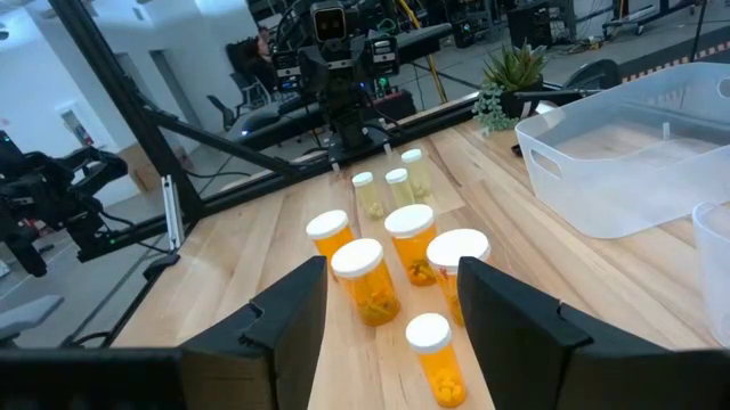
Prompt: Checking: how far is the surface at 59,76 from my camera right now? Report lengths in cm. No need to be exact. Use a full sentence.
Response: The surface at 59,76 appears at a camera distance of 375 centimeters.

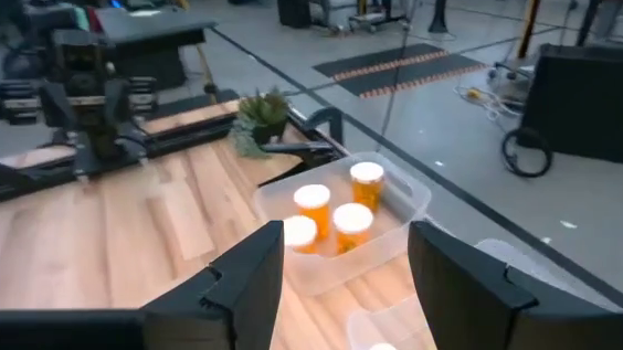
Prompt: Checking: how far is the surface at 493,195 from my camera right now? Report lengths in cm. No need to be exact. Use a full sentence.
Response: The surface at 493,195 appears at a camera distance of 182 centimeters.

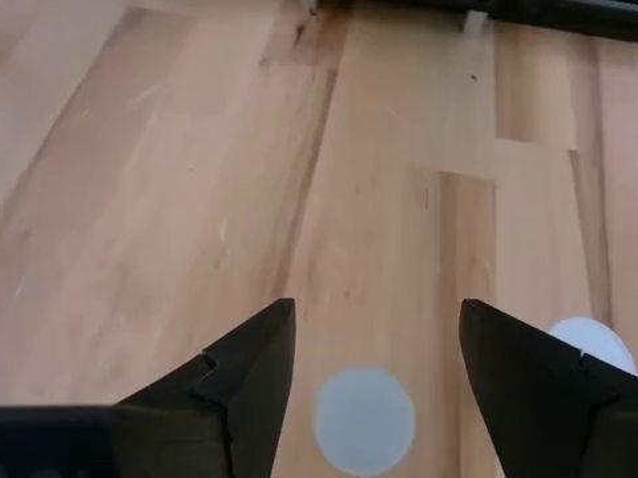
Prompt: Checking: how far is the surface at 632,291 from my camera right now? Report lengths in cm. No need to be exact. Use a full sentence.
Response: The surface at 632,291 appears at a camera distance of 19 centimeters.

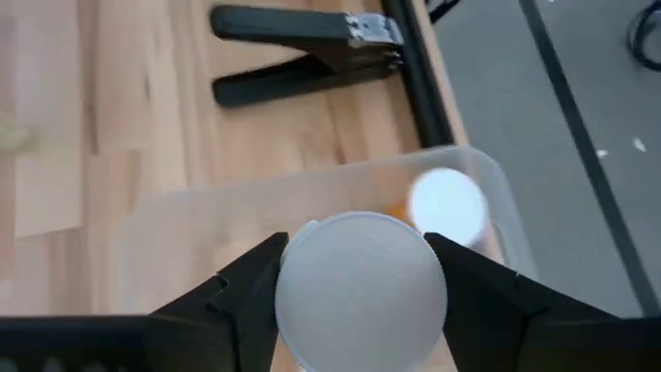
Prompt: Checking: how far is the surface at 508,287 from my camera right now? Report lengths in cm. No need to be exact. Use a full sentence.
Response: The surface at 508,287 appears at a camera distance of 7 centimeters.

